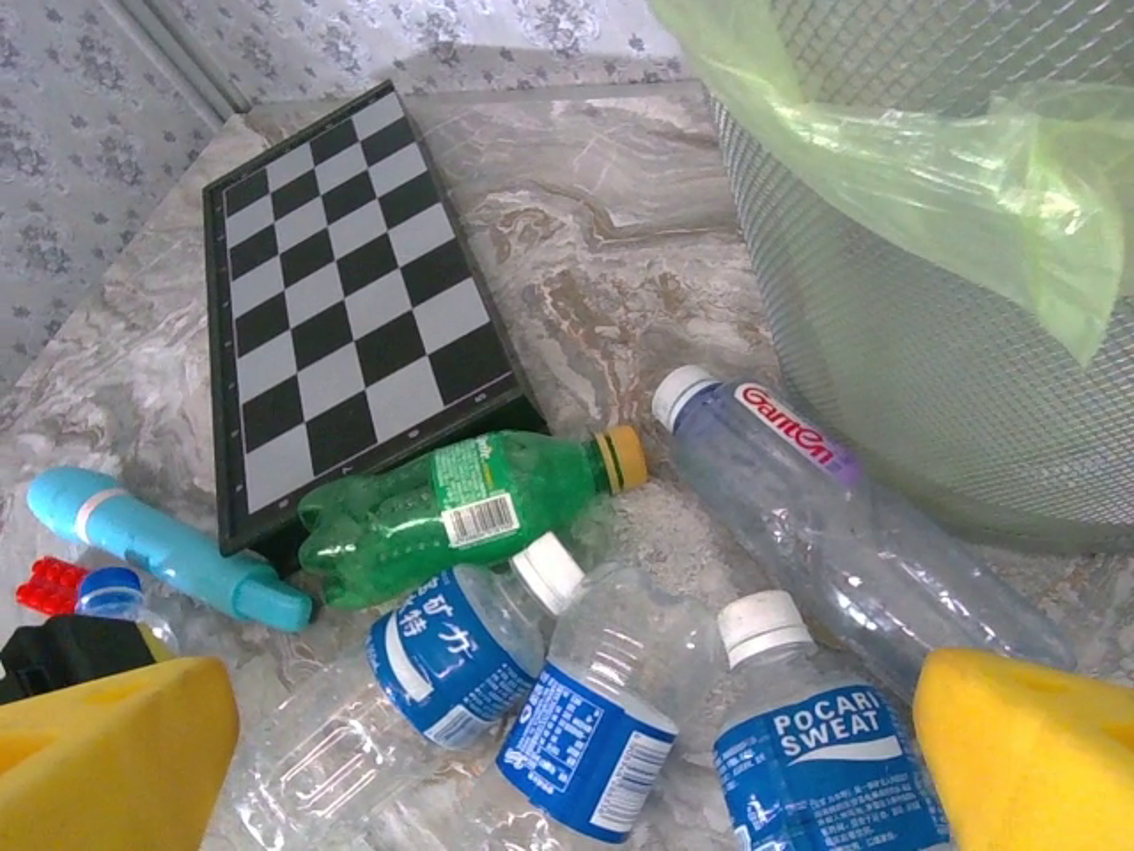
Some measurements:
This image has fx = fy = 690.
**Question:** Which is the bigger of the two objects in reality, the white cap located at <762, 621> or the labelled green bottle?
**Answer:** the labelled green bottle

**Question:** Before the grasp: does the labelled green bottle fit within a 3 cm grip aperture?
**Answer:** no

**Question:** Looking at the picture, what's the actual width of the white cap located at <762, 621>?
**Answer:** around 2.0 cm

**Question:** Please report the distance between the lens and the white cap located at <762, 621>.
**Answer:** around 24.8 cm

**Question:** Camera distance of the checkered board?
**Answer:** around 40.1 cm

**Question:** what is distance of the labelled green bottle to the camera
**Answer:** around 30.2 cm

